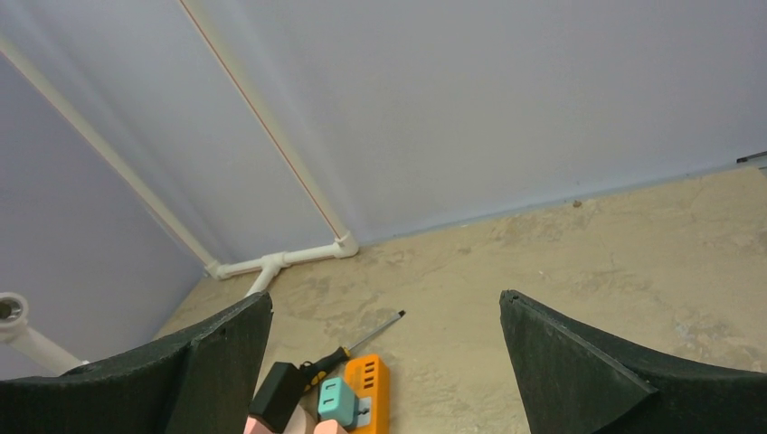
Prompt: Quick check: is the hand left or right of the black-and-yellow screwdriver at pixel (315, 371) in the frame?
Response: Right.

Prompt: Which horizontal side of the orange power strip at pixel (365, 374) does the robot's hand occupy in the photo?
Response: Right.

